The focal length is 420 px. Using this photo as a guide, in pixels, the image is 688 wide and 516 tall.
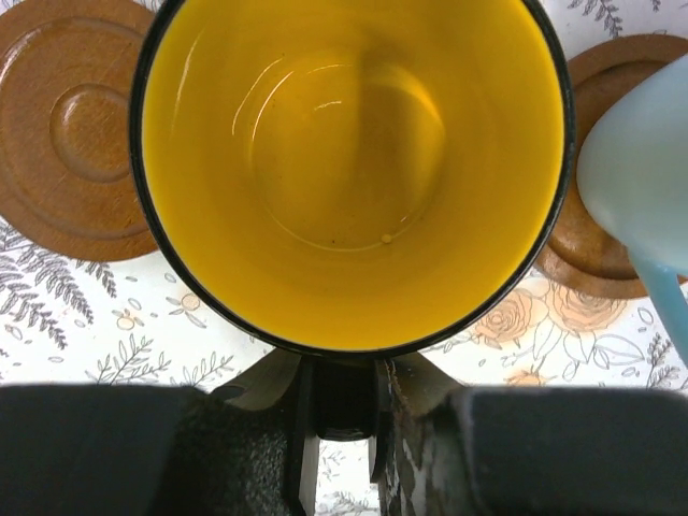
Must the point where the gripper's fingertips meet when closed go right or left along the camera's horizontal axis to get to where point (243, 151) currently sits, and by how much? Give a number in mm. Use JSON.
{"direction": "left", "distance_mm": 33}

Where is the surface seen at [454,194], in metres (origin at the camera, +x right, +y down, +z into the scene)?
(0.031, -0.020, 0.124)

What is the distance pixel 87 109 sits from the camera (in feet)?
0.578

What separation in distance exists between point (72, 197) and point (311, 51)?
125 millimetres

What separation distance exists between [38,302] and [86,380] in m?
0.043

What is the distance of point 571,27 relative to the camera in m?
0.175

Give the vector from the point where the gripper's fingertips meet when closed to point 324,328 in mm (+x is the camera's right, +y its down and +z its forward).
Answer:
(-5, -3, -51)

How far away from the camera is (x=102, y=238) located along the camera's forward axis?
0.182 metres

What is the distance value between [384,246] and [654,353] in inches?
6.13

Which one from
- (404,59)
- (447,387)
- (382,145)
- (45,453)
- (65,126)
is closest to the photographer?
(45,453)

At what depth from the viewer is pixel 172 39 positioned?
0.082 metres

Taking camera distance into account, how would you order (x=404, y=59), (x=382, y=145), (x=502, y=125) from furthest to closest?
1. (x=382, y=145)
2. (x=404, y=59)
3. (x=502, y=125)

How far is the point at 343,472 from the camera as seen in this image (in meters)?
0.212

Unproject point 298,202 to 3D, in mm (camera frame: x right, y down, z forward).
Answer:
(-17, -21, 148)

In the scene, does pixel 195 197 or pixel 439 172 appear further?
pixel 439 172

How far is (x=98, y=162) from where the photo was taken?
179mm

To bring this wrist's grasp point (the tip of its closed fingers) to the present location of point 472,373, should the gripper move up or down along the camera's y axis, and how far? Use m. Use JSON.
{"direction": "down", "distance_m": 0.035}

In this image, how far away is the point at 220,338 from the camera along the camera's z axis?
0.199 m

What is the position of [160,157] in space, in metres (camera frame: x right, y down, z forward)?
(-0.041, -0.023, 0.091)

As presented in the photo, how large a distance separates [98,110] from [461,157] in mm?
153

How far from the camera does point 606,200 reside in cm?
15.3

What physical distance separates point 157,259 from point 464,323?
0.154m

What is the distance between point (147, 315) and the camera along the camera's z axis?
0.198 m

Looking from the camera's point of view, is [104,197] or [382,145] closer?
[382,145]

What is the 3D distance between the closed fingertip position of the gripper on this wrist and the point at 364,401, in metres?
0.048

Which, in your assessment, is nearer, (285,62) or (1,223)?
(285,62)

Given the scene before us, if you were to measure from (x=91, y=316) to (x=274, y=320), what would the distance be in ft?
0.482
